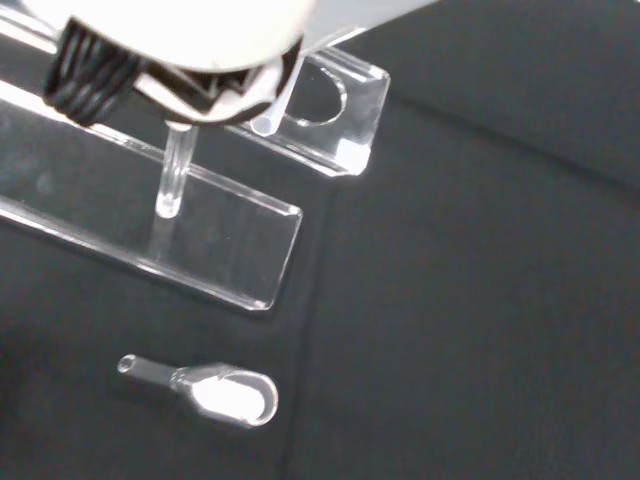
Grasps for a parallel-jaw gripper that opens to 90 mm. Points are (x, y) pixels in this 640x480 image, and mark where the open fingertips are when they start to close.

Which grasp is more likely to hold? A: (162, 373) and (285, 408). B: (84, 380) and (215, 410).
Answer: A

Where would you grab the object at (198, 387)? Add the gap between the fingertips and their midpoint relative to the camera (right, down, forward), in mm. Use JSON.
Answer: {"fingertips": [[164, 371], [284, 407]], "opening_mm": 86, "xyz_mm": [-67, 103, 421]}

